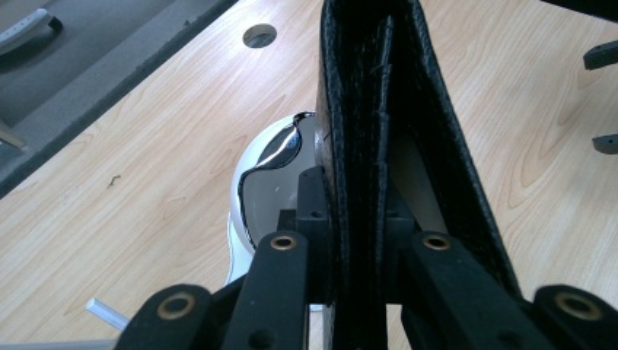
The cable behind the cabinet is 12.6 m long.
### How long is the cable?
12.6 m

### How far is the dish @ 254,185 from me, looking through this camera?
8.7in

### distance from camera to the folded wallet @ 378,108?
3.2in

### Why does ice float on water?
Ice is less dense than liquid water.

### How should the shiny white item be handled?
Grip it gently by the rim so it doesn't slip or get scratched.

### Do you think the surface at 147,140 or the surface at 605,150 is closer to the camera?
the surface at 605,150

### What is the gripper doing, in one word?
Grasping

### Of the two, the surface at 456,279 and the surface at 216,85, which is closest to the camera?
the surface at 456,279

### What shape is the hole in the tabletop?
Round

